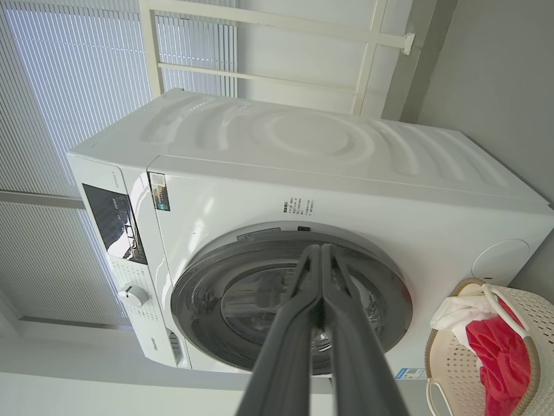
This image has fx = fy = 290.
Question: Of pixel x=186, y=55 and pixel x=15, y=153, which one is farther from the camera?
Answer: pixel x=15, y=153

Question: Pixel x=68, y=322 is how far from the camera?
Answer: approximately 2.207 metres

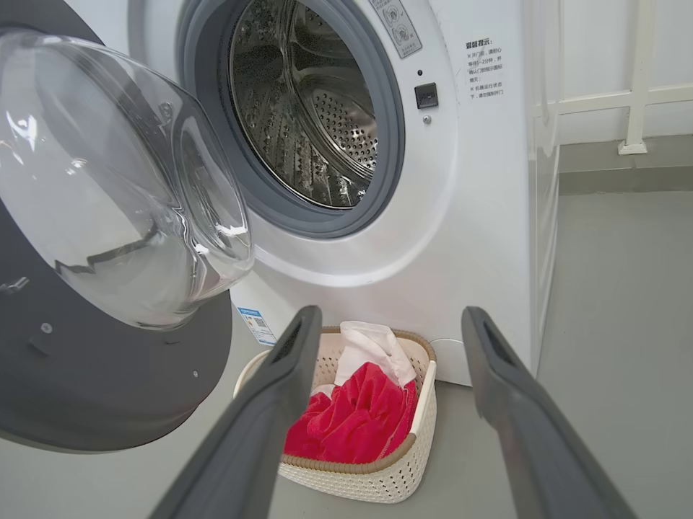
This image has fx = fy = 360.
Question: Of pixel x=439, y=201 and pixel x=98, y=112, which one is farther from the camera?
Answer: pixel x=439, y=201

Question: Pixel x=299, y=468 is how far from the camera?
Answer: approximately 0.412 metres

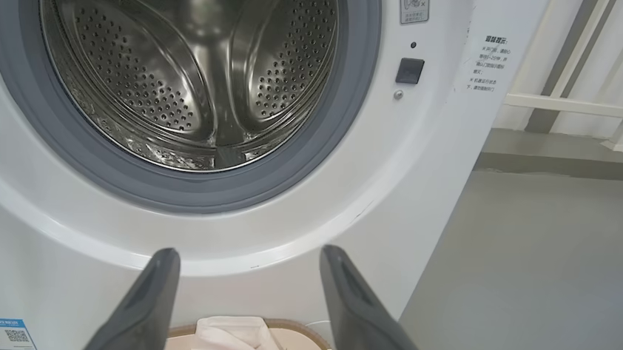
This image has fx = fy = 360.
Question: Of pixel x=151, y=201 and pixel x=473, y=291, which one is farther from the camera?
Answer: pixel x=473, y=291

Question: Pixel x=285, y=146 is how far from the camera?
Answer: approximately 0.383 metres

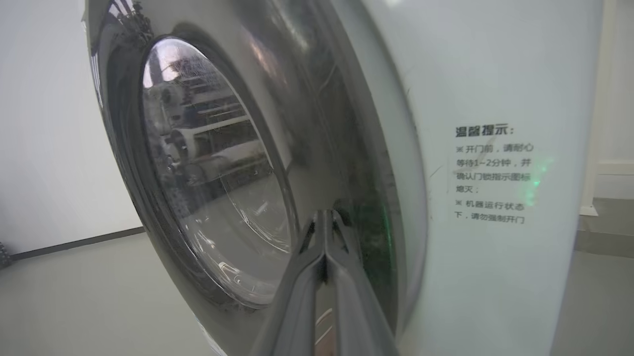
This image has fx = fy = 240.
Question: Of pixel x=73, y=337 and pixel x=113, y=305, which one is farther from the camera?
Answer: pixel x=113, y=305

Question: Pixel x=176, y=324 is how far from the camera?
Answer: approximately 0.702 metres

